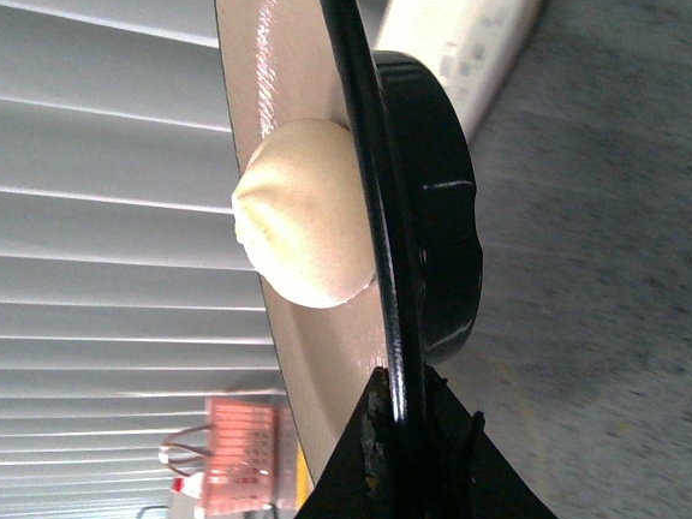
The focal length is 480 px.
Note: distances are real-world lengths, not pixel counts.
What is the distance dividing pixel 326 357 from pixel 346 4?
0.16 m

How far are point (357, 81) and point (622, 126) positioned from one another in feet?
0.62

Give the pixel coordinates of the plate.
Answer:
(433, 218)

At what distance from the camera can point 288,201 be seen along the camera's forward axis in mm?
138

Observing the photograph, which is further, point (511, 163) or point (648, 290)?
point (511, 163)

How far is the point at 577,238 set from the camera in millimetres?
227

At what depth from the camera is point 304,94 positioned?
0.18 metres

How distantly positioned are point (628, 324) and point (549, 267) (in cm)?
5.6

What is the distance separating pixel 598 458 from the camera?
0.650ft

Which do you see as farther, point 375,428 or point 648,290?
point 648,290

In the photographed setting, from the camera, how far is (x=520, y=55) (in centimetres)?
28.0

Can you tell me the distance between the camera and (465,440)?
0.239ft

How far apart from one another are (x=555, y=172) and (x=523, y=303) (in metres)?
0.07

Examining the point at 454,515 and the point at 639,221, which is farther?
the point at 639,221

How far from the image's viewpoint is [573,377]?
0.22 metres

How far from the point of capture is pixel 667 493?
16.8 centimetres

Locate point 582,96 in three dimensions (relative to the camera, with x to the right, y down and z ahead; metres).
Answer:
(0.117, -0.080, 0.236)

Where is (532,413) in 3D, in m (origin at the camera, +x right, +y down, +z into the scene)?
(0.095, 0.079, 0.239)
